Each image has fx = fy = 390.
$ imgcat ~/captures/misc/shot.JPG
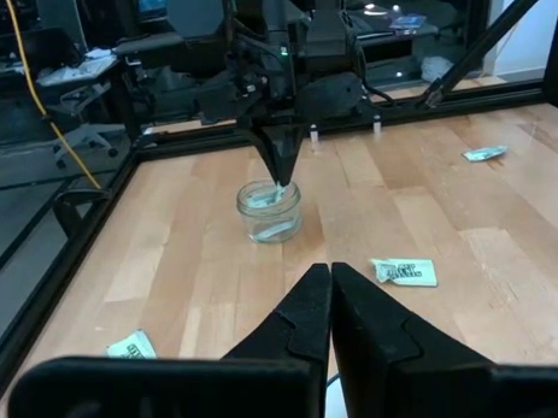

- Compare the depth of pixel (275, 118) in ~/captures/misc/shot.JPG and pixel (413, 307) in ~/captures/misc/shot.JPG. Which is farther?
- Pixel (275, 118) in ~/captures/misc/shot.JPG.
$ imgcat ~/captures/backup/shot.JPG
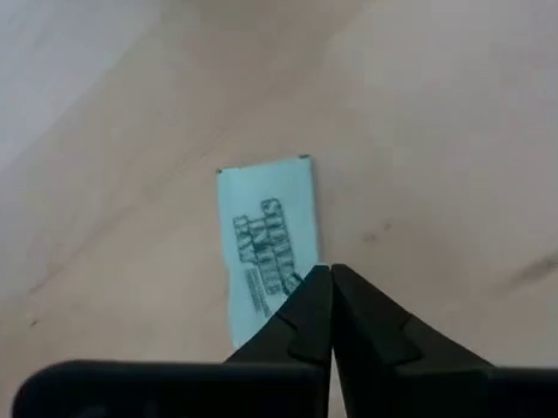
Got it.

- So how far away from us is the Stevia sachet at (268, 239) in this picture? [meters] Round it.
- Approximately 0.13 m.
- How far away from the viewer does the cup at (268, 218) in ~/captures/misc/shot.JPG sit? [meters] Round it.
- Approximately 0.42 m.
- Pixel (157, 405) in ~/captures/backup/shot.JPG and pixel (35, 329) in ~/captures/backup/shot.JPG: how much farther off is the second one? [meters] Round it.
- Approximately 0.11 m.
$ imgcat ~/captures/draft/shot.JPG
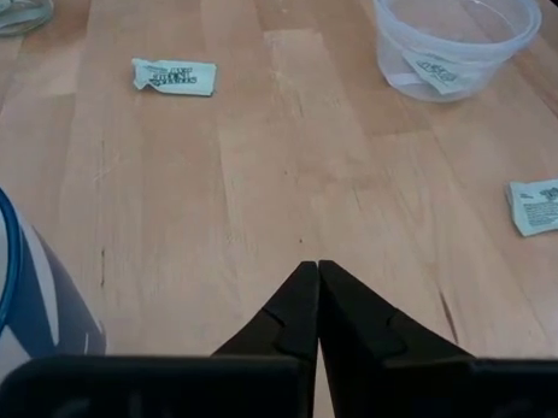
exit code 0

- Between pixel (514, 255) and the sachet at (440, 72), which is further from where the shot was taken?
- The sachet at (440, 72).
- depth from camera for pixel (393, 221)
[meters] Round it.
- Approximately 0.22 m.
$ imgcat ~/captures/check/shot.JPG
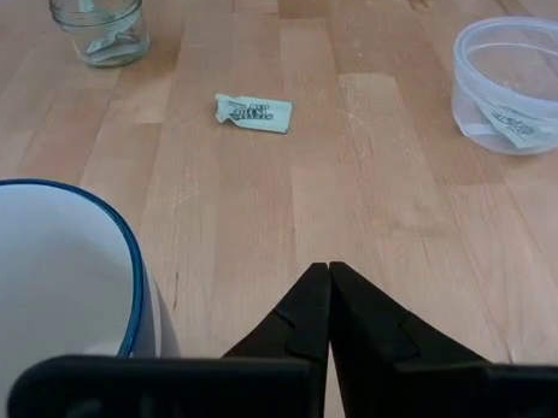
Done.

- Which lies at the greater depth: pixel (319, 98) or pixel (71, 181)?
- Pixel (319, 98).
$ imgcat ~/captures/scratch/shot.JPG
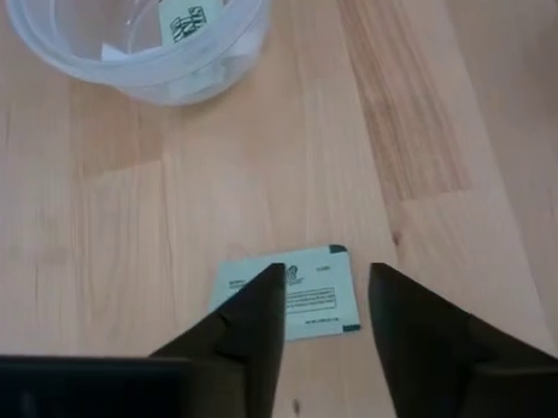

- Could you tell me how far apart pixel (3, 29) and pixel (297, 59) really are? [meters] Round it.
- Approximately 0.17 m.
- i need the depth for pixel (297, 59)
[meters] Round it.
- Approximately 0.18 m.
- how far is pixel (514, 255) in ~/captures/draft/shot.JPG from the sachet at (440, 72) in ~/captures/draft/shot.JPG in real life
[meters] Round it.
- Approximately 0.12 m.
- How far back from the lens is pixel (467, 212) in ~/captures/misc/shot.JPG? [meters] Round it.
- Approximately 0.44 m.
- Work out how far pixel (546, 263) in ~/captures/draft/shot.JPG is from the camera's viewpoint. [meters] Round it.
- Approximately 0.20 m.
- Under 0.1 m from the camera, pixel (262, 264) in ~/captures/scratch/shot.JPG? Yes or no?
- No.
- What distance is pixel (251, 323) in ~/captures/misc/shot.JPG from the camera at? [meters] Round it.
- Approximately 0.35 m.
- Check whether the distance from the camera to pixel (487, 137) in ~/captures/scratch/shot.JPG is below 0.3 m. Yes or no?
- Yes.
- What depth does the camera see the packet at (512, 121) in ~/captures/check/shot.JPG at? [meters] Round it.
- Approximately 0.24 m.
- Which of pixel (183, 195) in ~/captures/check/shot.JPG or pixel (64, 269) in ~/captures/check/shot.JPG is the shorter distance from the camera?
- Pixel (64, 269) in ~/captures/check/shot.JPG.
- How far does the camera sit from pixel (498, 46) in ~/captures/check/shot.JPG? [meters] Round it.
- Approximately 0.29 m.
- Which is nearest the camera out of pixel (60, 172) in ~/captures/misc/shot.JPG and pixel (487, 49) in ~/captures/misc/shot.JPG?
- Pixel (487, 49) in ~/captures/misc/shot.JPG.
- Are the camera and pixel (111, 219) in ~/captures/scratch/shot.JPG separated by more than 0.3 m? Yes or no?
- No.
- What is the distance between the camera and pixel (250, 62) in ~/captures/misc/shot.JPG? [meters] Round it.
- Approximately 0.34 m.
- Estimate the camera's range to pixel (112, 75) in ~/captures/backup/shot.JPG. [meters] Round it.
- Approximately 0.15 m.
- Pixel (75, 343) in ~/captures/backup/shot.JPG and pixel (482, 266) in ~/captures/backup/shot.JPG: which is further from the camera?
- Pixel (75, 343) in ~/captures/backup/shot.JPG.
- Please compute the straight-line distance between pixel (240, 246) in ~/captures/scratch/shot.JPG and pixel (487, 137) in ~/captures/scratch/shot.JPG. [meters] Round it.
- Approximately 0.11 m.
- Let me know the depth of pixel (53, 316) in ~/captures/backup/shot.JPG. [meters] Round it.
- Approximately 0.15 m.
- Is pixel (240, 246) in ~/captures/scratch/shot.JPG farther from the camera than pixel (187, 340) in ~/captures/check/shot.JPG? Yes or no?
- No.
